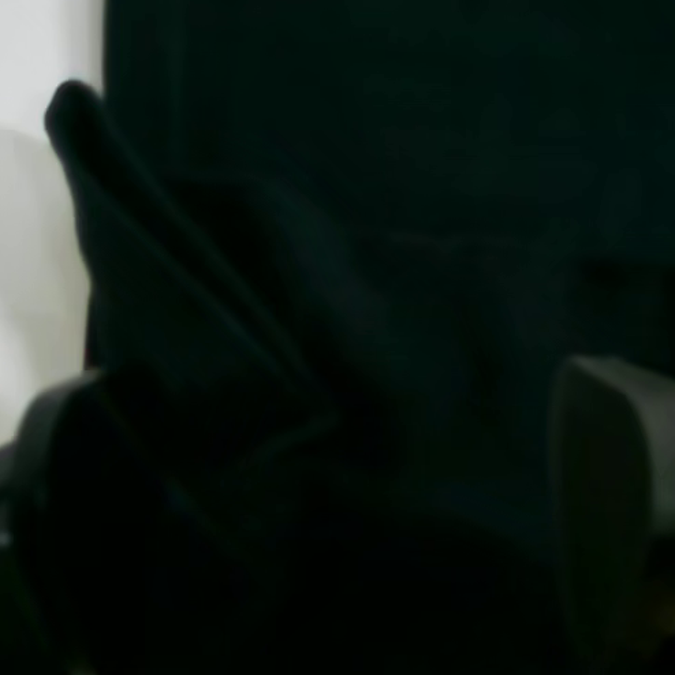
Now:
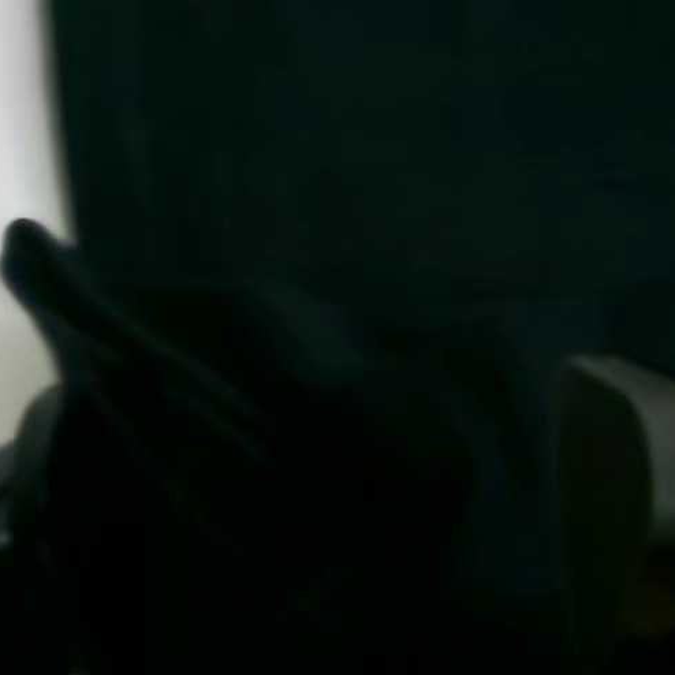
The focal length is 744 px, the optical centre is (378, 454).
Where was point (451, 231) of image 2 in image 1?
[615, 227]
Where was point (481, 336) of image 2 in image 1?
[638, 325]
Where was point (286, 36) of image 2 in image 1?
[478, 36]
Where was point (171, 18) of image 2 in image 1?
[374, 10]
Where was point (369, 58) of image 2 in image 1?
[551, 63]
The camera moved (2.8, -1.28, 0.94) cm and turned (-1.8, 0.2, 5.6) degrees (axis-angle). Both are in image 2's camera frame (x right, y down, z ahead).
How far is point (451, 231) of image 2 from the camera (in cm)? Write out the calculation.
In image 1: (615, 227)
Lens distortion: small
Corrected for the turn = (615, 227) rotated by (1.8, -0.2, -5.6) degrees = (590, 179)
Parallax in x = 590 − 451 = 139 px
Pixels from centre = 590 − 378 = 212 px
Depth = (focal length × move right − pixels from centre × move ahead) / parallax = (744 × 2.8 − 212 × 0.94) / 139 = (2083.2 − 199.28) / 139 = 1883.92 / 139 = 13.6 cm
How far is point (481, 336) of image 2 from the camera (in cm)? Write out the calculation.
In image 1: (638, 325)
Lens distortion: small
Corrected for the turn = (638, 325) rotated by (1.8, -0.2, -5.6) degrees = (622, 276)
Parallax in x = 622 − 481 = 141 px
Pixels from centre = 622 − 378 = 244 px
Depth = (focal length × move right − pixels from centre × move ahead) / parallax = (744 × 2.8 − 244 × 0.94) / 141 = (2083.2 − 229.36) / 141 = 1853.84 / 141 = 13.1 cm
